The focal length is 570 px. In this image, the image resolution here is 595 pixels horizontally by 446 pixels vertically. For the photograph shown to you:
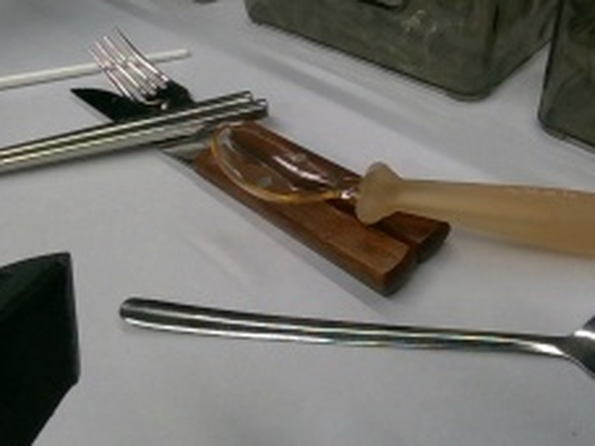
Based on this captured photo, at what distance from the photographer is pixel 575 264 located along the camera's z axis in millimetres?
170

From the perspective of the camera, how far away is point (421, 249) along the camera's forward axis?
17.4cm

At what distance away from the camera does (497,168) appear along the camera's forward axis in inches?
7.98

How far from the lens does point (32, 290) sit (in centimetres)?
7.7

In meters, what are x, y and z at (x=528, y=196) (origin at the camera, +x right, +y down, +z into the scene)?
(0.067, -0.008, 0.166)

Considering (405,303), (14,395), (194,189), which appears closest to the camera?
(14,395)

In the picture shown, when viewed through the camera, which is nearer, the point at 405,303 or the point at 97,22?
the point at 405,303

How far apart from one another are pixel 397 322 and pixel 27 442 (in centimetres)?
11.1

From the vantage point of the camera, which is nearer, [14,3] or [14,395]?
[14,395]

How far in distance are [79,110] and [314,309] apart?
0.171 metres

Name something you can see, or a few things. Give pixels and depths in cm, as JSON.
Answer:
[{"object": "amber spoon", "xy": [494, 215], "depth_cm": 16.7}, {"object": "metal spoon", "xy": [350, 332], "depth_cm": 16.5}]

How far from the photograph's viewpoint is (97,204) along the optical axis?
0.729 feet

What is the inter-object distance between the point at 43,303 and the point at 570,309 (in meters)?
0.139

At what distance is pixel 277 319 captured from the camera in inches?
6.76

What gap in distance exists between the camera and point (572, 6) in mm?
180

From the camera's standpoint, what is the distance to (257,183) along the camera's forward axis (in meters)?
0.197

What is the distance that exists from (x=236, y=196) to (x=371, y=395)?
0.294 ft

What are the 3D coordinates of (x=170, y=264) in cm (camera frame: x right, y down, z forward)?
(-4.4, 1.4, 19.4)
